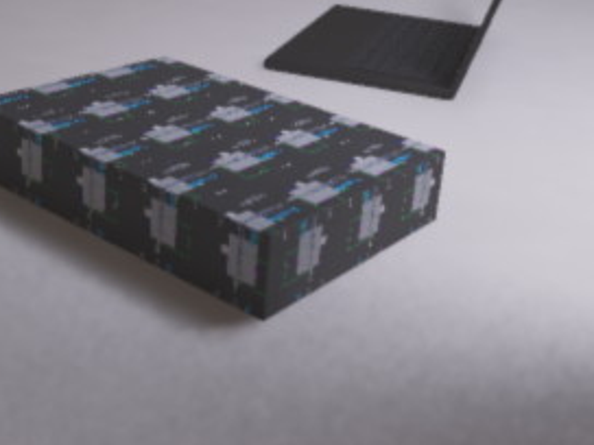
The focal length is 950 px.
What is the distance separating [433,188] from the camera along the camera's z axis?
2.260 ft

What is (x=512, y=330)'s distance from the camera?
1.909 feet

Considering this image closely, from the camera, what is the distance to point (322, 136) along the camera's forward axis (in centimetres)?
69.0

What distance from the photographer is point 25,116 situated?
0.677 meters

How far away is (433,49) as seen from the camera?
109.8 centimetres

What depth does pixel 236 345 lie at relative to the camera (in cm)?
54.4

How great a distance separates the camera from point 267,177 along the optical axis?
61.5 centimetres
